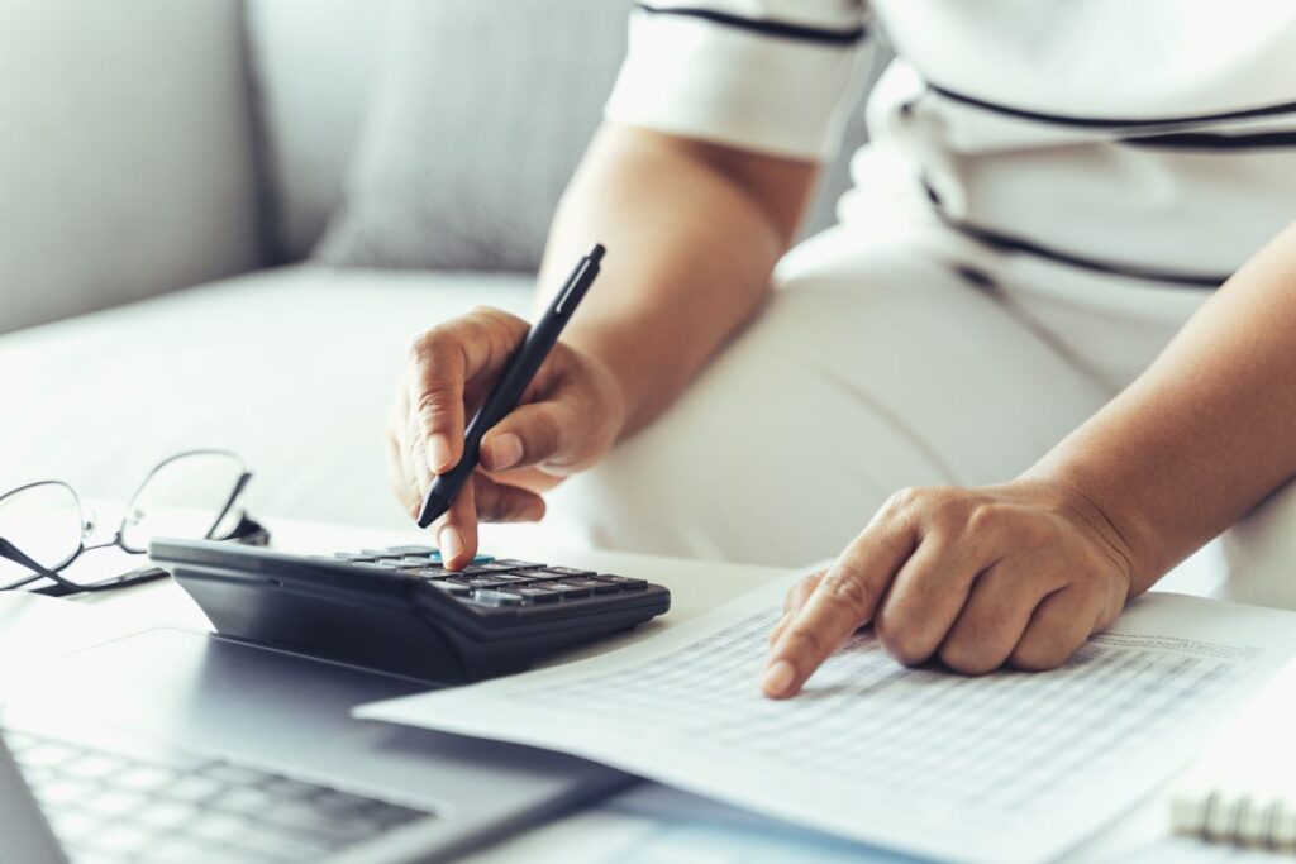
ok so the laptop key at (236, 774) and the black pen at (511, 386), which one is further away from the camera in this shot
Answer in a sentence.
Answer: Between the laptop key at (236, 774) and the black pen at (511, 386), the more distant from the lens is the black pen.
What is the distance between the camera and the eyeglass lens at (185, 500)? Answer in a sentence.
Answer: The eyeglass lens at (185, 500) is at a depth of 0.881 m.
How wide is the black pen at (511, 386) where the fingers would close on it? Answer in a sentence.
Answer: From the image, the width of the black pen at (511, 386) is estimated at 0.010 m.
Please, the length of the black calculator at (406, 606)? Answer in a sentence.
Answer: The real-world length of the black calculator at (406, 606) comes to approximately 0.155 m.
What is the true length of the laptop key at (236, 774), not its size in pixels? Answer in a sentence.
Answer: Physically, the laptop key at (236, 774) is about 0.019 m in length.
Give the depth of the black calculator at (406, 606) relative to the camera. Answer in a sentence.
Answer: The black calculator at (406, 606) appears at a camera distance of 0.618 m.
